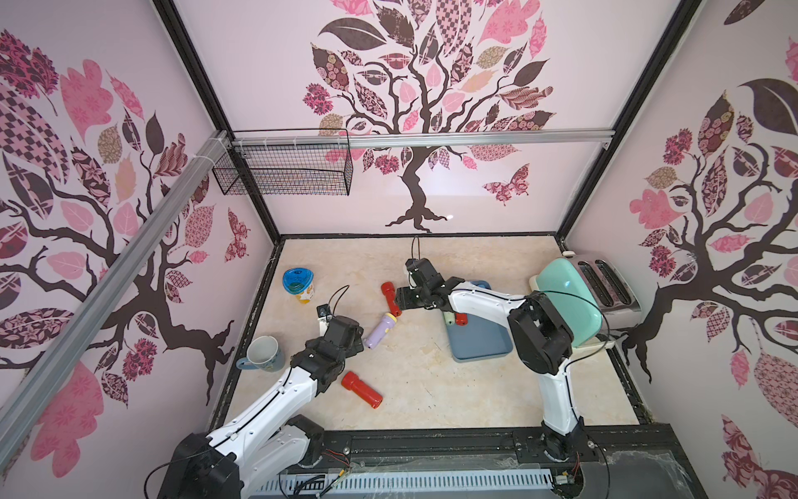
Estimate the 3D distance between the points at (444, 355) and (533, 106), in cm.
79.2
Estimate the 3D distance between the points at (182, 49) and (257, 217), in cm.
53.7
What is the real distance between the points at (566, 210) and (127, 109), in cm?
134.2
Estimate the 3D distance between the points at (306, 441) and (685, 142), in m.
1.111
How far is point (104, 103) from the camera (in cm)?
56.4
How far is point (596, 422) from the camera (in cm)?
79.9
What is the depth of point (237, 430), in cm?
44.5
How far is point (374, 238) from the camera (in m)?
1.225
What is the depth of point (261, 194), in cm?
109.5
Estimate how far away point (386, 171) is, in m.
1.073
